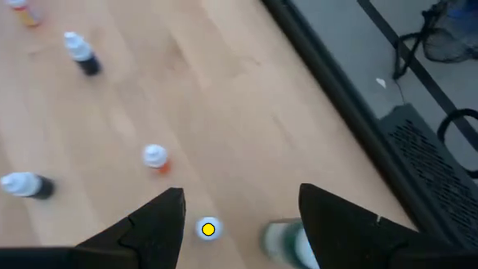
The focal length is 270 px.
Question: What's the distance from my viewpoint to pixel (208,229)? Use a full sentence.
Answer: Relative to the camera, pixel (208,229) sits at a depth of 191 mm.

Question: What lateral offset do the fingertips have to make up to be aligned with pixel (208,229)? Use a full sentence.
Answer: The side offset from the fingertips to pixel (208,229) works out to 18 mm to the left.

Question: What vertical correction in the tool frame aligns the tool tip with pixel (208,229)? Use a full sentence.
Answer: In the eye-in-hand camera, the up/down gap between the gripper's aim and pixel (208,229) is 65 mm down.

